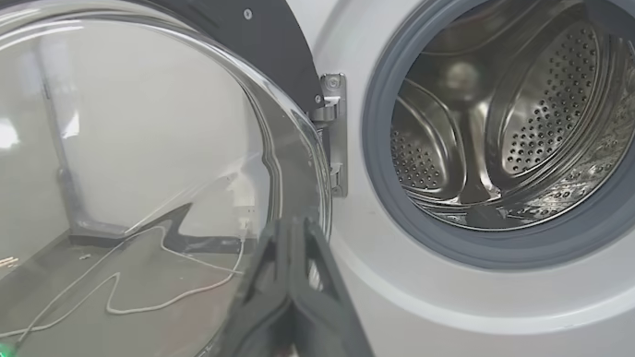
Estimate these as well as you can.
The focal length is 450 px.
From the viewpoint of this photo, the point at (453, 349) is 0.574 meters away.
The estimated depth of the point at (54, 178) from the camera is 0.263 meters.
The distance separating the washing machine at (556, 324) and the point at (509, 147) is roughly 0.410 meters.
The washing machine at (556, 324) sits 0.548 meters from the camera.
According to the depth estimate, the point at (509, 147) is 0.872 meters from the camera.
